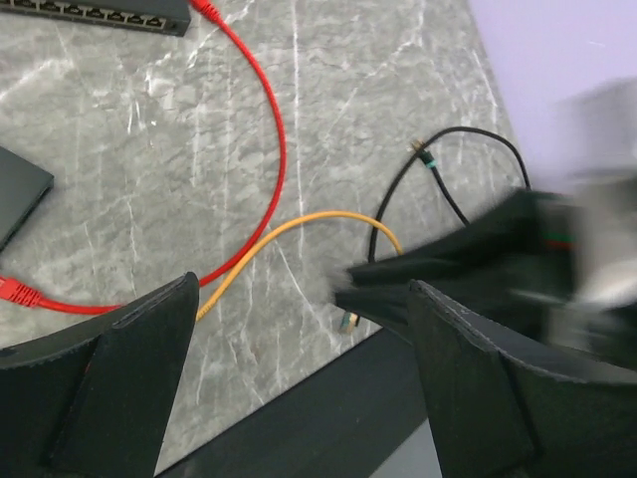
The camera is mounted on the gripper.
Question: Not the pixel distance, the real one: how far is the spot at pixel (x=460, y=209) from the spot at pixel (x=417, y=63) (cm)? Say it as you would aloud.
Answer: Twenty-one centimetres

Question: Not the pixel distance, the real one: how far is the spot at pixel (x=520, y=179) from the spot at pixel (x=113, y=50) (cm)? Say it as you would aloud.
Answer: Sixty-one centimetres

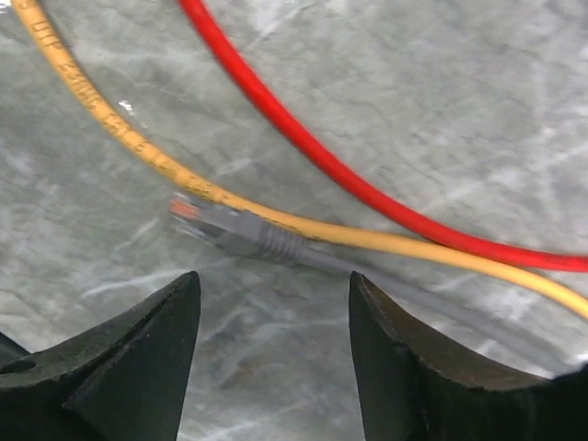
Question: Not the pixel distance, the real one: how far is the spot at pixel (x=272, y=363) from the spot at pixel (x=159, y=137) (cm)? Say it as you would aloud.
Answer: Nine centimetres

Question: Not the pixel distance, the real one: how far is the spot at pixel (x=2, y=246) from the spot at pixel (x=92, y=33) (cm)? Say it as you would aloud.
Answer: Seven centimetres

